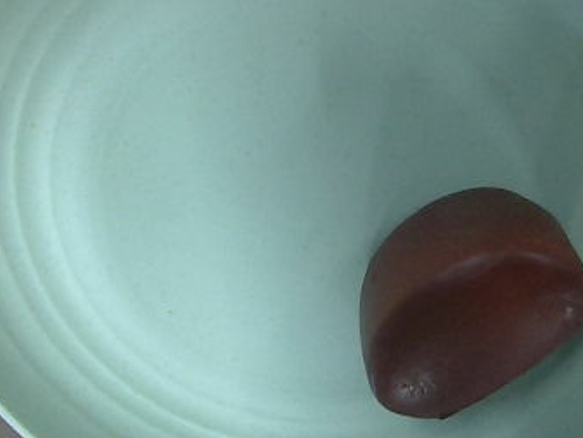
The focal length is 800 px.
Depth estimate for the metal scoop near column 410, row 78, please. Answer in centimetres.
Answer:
I can't spot any metal scoop.
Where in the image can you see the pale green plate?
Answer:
column 87, row 151
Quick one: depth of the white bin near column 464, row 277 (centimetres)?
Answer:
This photo doesn't show any white bin.
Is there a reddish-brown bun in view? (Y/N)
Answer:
Y
